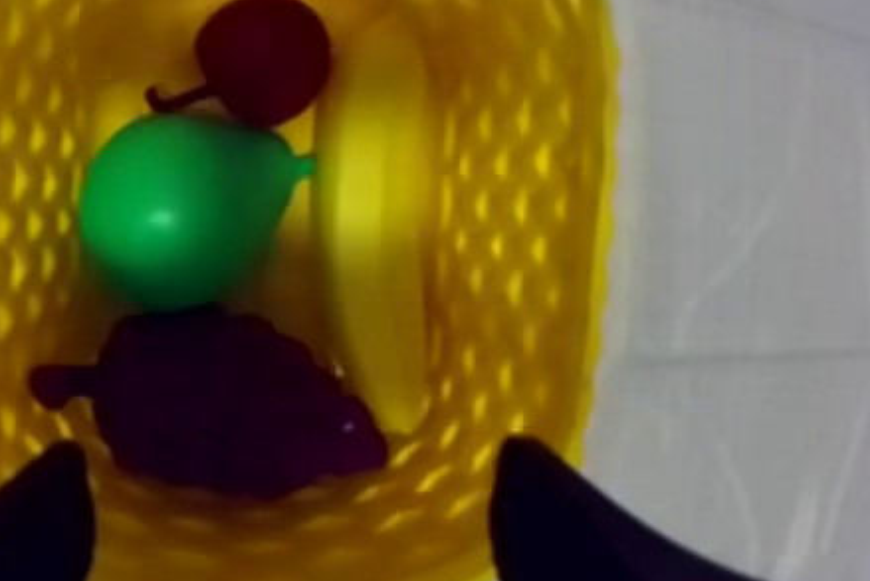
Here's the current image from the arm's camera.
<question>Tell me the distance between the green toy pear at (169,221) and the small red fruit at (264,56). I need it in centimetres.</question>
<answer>~6.2cm</answer>
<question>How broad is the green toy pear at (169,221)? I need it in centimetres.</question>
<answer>Around 6.2cm, I'd say.</answer>
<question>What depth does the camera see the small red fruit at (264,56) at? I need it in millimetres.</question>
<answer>It's about 237mm away.</answer>
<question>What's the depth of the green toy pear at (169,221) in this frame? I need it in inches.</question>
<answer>Around 8.8in.</answer>
